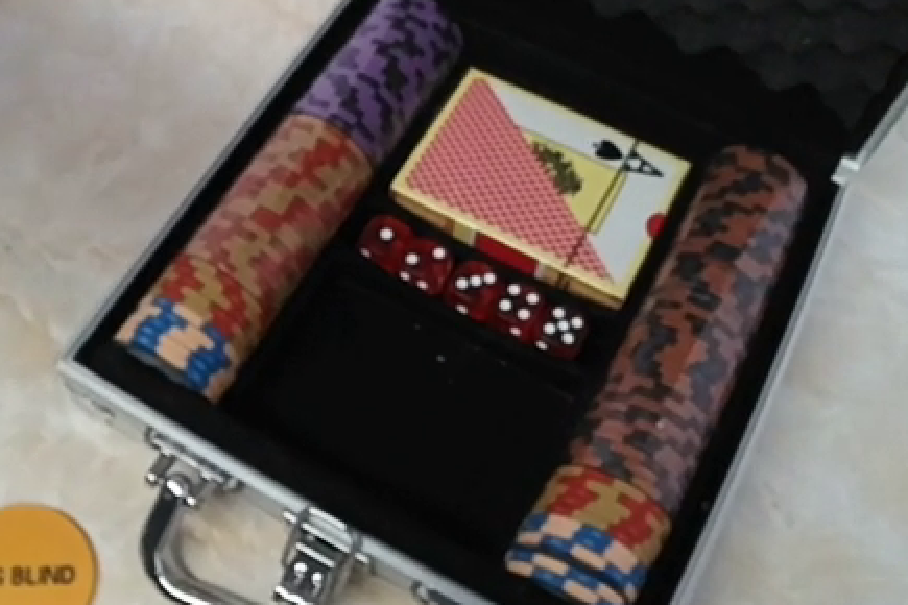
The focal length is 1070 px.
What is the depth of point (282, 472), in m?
0.316
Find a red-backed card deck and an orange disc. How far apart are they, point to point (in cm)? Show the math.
Red-backed card deck: at (537, 184), depth ≈ 37.1 cm
Orange disc: at (26, 564), depth ≈ 33.3 cm
Offset in the image plane ≈ 21.3 cm
Depth offset = 37.1 - 33.3 = 3.8 cm
Straight-line distance = √(offset in the image plane² + depth offset²) = √(21.3² + 3.8²) = 21.6 cm
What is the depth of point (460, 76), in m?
0.400
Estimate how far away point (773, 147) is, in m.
0.364
